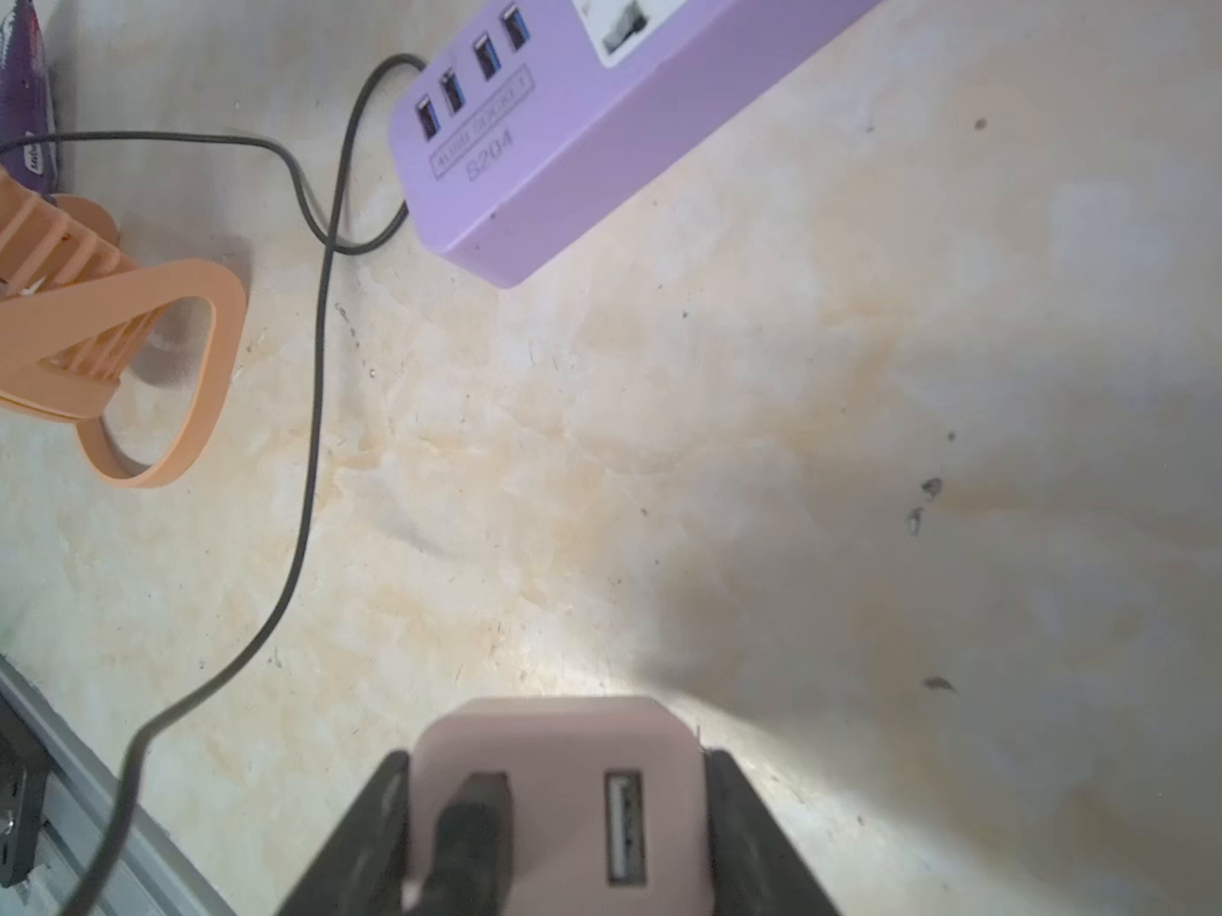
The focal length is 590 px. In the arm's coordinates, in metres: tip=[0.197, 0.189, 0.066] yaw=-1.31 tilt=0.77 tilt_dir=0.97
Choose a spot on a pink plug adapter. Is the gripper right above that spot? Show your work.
Pink plug adapter: pixel (542, 737)
Spot straight below the gripper: (560, 749)
Offset right in the image ≈ 0.008 m, after correcting for the viewing angle (in raw pixels, the point is left of the landing spot)
Offset up in the image ≈ 0.009 m
Image right, in the arm's axes = (cos(yaw), sin(yaw)) = (cos(-1.31), sin(-1.31)) = (0.258, -0.966)
Image up, in the arm's axes = (-sin(yaw), cos(yaw)) = (0.966, 0.258)
Move = offset right × image right + offset up × image up = 0.008 × (0.258, -0.966) + 0.009 × (0.966, 0.258) = (0.011, -0.005) m
Goal = tip + move = (0.197, 0.189) + (0.011, -0.005) = (0.208, 0.184) m
Distance to move = √(0.011² + (-0.005)²) = 0.012 m
Lined up (within 0.02 m)? 0.012 < 0.02, so yes
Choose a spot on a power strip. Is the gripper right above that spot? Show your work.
Power strip: pixel (633, 96)
Spot straight below the gripper: (560, 749)
Offset right in the image ≈ 0.004 m
Offset up in the image ≈ 0.114 m
Image right, in the arm's axes = (cos(yaw), sin(yaw)) = (cos(-1.31), sin(-1.31)) = (0.258, -0.966)
Image up, in the arm's axes = (-sin(yaw), cos(yaw)) = (0.966, 0.258)
Move = offset right × image right + offset up × image up = 0.004 × (0.258, -0.966) + 0.114 × (0.966, 0.258) = (0.111, 0.026) m
Goal = tip + move = (0.197, 0.189) + (0.111, 0.026) = (0.308, 0.215) m
Distance to move = √(0.111² + 0.026²) = 0.114 m
Lined up (within 0.02 m)? 0.114 ≥ 0.02, so no
